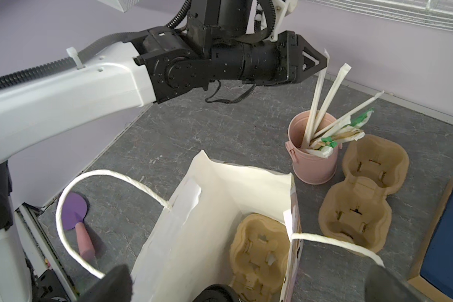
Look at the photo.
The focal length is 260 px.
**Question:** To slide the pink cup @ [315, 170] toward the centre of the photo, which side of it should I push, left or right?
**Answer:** right

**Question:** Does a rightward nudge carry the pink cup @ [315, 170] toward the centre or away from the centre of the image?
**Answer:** away from the centre

